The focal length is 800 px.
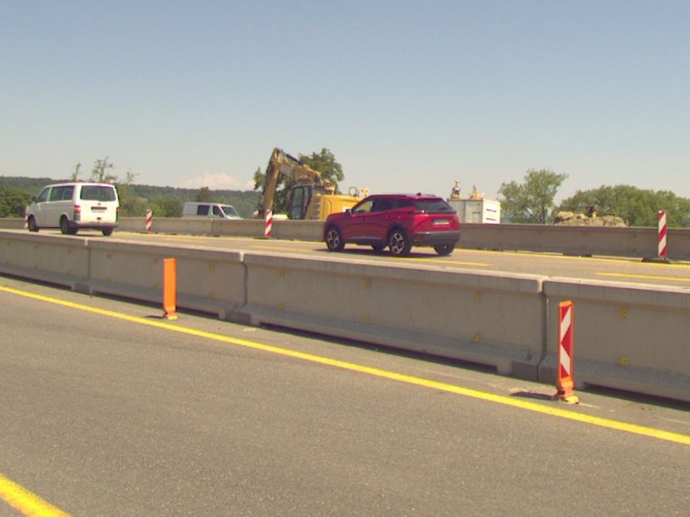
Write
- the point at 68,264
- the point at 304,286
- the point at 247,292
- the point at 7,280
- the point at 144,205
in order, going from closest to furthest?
the point at 304,286 < the point at 247,292 < the point at 68,264 < the point at 7,280 < the point at 144,205

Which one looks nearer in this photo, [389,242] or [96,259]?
[96,259]

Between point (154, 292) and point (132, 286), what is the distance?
656 millimetres

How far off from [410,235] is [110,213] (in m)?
14.5

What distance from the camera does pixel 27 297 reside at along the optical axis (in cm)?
1195

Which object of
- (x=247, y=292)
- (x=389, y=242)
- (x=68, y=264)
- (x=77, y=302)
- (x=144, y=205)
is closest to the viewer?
(x=247, y=292)

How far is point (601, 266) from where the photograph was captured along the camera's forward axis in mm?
17862

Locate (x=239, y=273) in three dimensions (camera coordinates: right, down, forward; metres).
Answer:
(-1.21, 0.15, 9.34)

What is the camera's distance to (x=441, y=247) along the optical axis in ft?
61.4

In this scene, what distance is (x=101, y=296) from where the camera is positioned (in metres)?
12.0

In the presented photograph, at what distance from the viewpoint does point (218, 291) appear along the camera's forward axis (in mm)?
9704

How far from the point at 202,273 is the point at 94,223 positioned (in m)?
20.8

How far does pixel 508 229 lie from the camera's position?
22.8 meters

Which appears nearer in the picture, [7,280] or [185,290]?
[185,290]

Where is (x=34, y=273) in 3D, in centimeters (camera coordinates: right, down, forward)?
(-521, 22, 1372)

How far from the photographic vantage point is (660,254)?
1882 centimetres

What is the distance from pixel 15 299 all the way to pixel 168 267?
10.7ft

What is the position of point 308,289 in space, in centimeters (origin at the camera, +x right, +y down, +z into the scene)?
(-38, 30, 844)

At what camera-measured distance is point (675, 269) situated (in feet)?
56.1

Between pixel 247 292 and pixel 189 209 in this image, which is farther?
pixel 189 209

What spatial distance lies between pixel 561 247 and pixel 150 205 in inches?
984

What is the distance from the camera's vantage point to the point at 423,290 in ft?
23.9

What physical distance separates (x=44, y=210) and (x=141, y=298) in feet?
74.6
